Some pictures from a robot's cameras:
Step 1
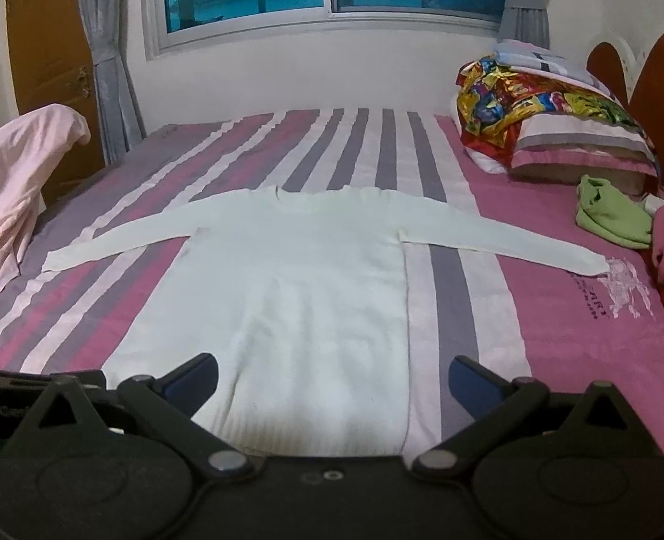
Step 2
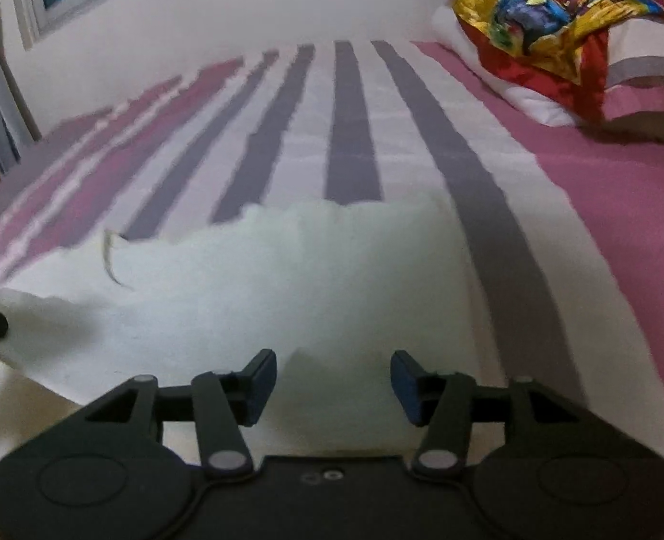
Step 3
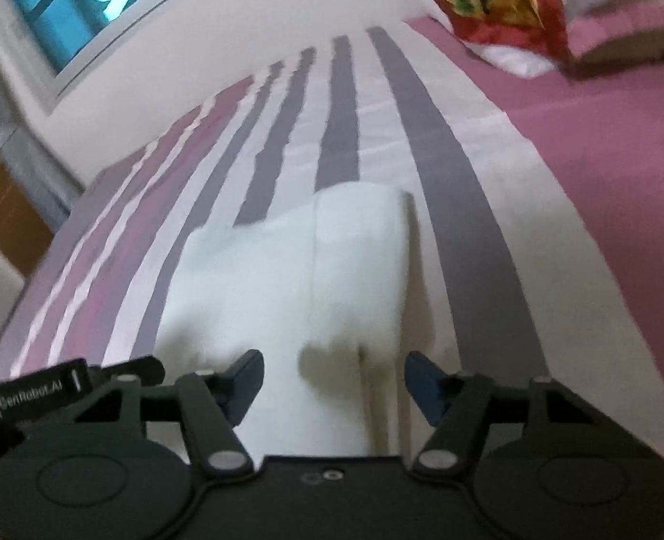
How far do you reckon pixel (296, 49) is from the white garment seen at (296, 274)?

957 millimetres

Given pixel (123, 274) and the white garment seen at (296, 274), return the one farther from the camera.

pixel (123, 274)

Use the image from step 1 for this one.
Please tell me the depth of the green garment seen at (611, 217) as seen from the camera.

557 millimetres

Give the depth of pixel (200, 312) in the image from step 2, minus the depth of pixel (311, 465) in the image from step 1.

164 millimetres

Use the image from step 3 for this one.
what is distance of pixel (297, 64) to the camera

839 millimetres

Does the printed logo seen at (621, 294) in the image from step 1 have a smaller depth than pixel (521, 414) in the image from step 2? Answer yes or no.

no

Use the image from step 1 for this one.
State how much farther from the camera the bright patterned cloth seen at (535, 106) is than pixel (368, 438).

356 millimetres

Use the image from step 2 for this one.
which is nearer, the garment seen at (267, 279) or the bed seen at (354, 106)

the garment

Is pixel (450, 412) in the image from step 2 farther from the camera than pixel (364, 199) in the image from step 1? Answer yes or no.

no

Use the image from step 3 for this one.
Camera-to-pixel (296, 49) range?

942 millimetres

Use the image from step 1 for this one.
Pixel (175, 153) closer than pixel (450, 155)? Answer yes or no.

no

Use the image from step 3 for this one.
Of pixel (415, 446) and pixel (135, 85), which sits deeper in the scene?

pixel (135, 85)

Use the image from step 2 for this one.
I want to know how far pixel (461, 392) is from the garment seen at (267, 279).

169 millimetres

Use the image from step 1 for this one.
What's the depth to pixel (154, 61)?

1341 millimetres

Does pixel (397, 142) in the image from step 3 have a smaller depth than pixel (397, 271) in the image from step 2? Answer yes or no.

no

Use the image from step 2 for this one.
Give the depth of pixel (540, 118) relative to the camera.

385 millimetres

